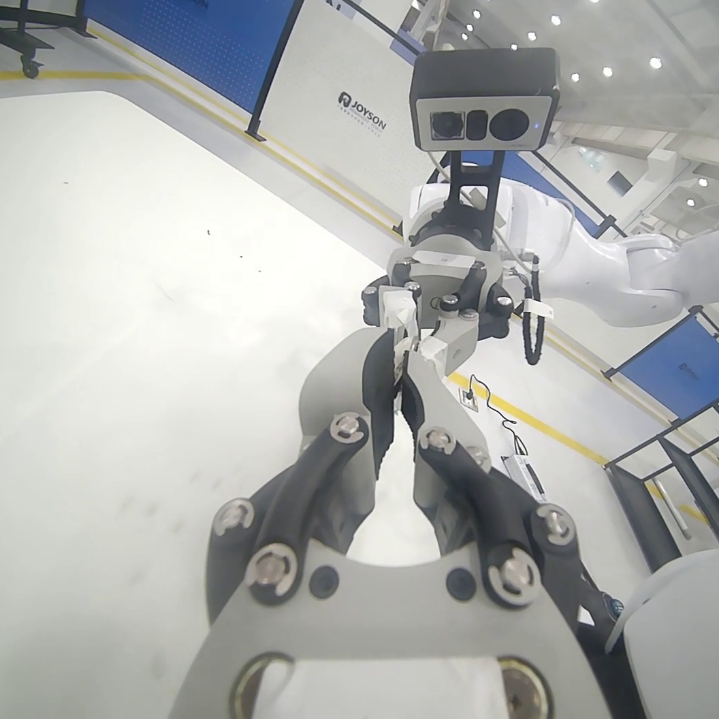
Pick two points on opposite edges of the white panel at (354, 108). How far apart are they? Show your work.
Physical span ≈ 94.2 cm
Endpoints: (319, 165), (391, 50)
Apparent span = √((391 - 319)² + (165 - 50)²) = 136 px
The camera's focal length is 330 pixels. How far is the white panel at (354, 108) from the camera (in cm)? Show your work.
Depth = focal length · physical span / apparent span = 330 · 94.2 / 136 = 228.6 cm
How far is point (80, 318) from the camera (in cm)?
22.2
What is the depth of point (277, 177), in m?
2.327
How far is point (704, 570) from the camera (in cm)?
32.0
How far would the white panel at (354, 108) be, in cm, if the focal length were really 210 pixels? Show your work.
Depth = focal length · physical span / apparent span = 210 · 94.2 / 136 = 145.5 cm
